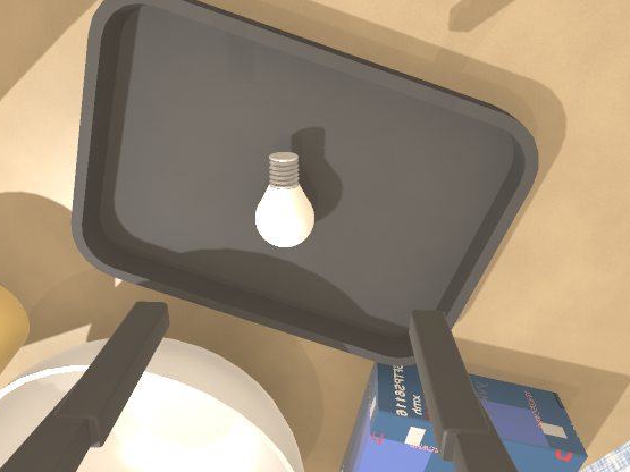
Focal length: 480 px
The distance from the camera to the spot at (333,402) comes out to 30.5 cm.
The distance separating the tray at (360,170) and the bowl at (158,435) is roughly 23.2 cm.
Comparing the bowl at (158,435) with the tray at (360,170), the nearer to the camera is the tray.
